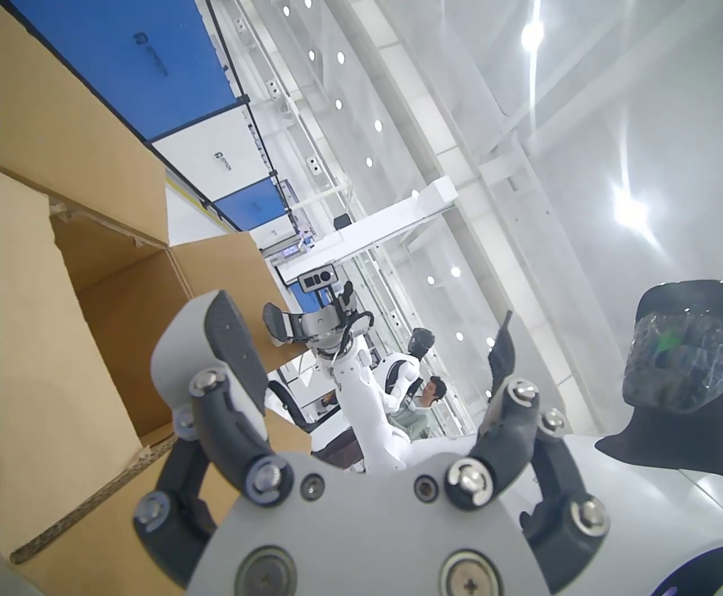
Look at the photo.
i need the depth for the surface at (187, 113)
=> 2.28 meters
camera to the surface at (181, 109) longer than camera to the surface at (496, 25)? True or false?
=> false
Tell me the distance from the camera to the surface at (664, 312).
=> 0.40 meters
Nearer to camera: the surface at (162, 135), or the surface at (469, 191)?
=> the surface at (162, 135)
